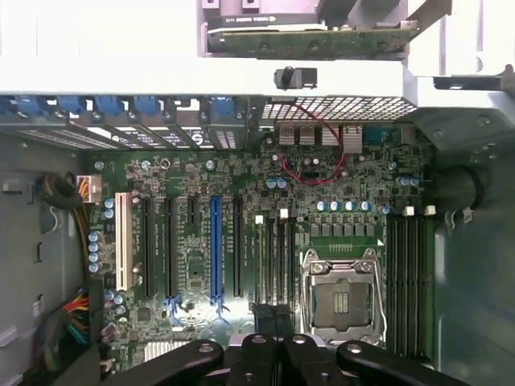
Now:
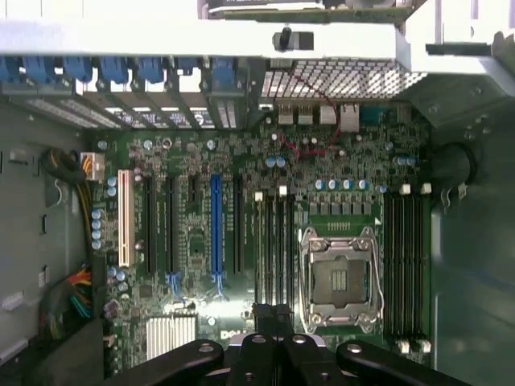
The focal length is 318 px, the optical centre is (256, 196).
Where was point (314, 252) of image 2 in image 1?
[315, 275]
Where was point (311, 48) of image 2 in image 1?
[314, 84]
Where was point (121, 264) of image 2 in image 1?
[118, 288]
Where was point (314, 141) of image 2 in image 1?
[315, 161]
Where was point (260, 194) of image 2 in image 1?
[260, 217]
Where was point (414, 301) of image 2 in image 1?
[417, 324]
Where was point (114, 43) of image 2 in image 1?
[108, 82]
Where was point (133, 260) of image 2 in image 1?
[131, 283]
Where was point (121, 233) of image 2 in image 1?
[118, 256]
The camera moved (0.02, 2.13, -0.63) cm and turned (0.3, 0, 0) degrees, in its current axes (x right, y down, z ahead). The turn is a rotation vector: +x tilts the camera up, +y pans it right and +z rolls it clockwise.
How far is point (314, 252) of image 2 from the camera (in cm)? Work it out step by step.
Match in image 1: (315, 275)
Lens distortion: small
Corrected for the turn = (315, 275) rotated by (-0.3, 0, 0) degrees = (315, 277)
Disparity in y = 277 − 252 = 25 px
Pixels from centre = 277 − 196 = 81 px
Depth = (focal length × move down − pixels from centre × move ahead) / disparity = (318 × 2.13 − 81 × (-0.63)) / 25 = (677.34 − (-51.03)) / 25 = 728.37 / 25 = 29.1 cm
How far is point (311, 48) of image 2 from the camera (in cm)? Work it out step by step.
Match in image 1: (314, 84)
Lens distortion: small
Corrected for the turn = (314, 84) rotated by (-0.3, 0, 0) degrees = (314, 86)
Disparity in y = 86 − 48 = 38 px
Pixels from centre = 86 − 196 = -110 px
Depth = (focal length × move down − pixels from centre × move ahead) / disparity = (318 × 2.13 − (-110) × (-0.63)) / 38 = (677.34 − 69.3) / 38 = 608.04 / 38 = 16.0 cm
